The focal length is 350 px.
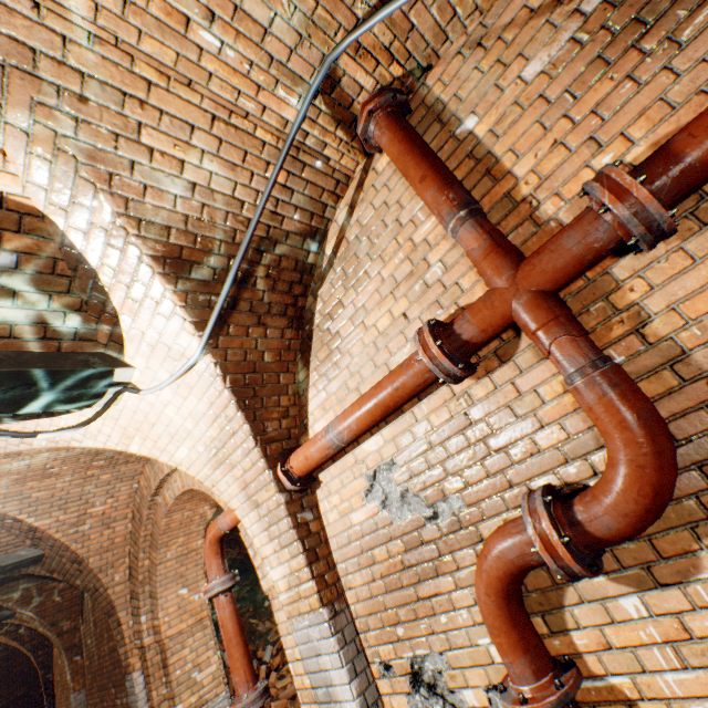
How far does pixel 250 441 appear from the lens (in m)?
2.71

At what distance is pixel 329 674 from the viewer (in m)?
2.46

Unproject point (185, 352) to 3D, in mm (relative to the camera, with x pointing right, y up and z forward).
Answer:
(-1187, 12, 2490)

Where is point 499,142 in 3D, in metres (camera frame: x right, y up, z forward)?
(0.79, 1.14, 1.91)

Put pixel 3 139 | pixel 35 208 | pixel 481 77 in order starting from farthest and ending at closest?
pixel 481 77 > pixel 35 208 > pixel 3 139

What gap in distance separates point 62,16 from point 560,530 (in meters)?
2.89

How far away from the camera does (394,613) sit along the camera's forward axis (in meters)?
2.33

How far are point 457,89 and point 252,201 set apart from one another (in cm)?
141

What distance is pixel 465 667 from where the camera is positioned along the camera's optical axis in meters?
2.00

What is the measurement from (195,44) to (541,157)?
1.74 meters

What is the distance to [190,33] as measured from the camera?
1607mm

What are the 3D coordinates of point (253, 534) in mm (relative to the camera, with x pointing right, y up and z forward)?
(-844, -1525, 2984)

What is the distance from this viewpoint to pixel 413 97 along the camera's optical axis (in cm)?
229

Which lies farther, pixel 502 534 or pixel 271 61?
pixel 271 61

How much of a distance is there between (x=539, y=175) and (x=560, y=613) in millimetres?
2133

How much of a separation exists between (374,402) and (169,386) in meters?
1.63

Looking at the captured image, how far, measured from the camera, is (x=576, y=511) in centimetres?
149

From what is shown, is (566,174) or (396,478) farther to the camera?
(396,478)

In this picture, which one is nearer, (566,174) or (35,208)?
(566,174)

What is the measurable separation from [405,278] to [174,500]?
4.65 meters

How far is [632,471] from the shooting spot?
1354 mm

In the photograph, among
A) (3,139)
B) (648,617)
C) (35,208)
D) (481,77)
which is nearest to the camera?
(648,617)

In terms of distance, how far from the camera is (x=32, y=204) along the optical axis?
5.90 ft
